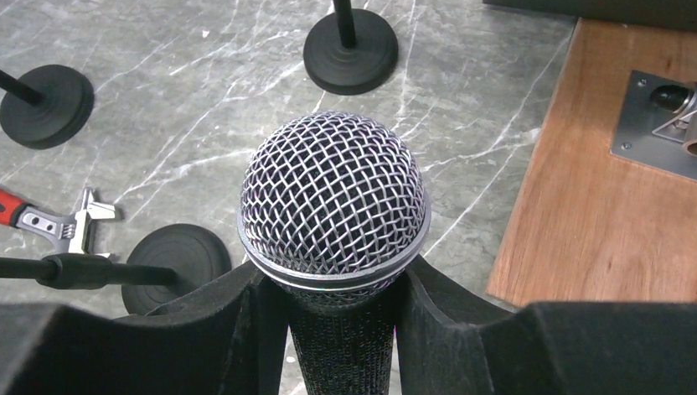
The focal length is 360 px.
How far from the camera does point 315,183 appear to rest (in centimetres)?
8.0

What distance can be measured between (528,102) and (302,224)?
0.380 meters

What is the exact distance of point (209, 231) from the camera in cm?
38.4

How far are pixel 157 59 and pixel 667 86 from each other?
547 mm

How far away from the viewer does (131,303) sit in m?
0.358

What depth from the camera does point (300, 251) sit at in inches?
3.17

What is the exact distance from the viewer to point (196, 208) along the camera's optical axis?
0.395 meters

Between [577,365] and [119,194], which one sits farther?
[119,194]

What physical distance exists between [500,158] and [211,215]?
309 mm

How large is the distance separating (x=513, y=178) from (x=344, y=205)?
0.329m

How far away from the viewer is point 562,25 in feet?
1.319

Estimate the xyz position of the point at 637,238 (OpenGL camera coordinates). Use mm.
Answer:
(263, -37, -320)

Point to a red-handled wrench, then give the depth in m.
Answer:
(58, 227), 0.395 m

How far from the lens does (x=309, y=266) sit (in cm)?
8.1

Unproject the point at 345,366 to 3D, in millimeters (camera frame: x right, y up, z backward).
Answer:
(-1, -56, -121)

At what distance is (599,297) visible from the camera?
31.2 cm

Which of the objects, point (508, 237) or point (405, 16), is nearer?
point (508, 237)
